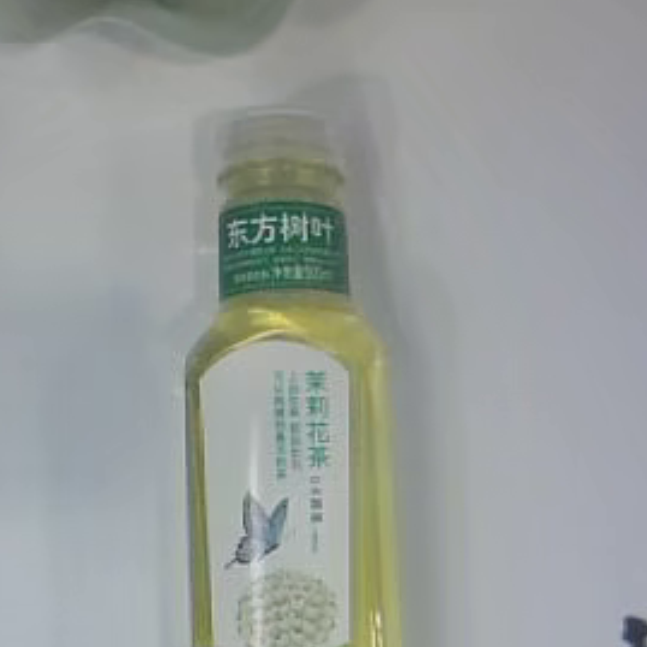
Of the two objects, the bottle and the green label, the one that is longer in reality is the bottle.
As the camera sees it, getting the green label located at [275, 244] to the bottle located at [292, 532] takes a move of 0.007 m right, 0.086 m down and 0.020 m back.
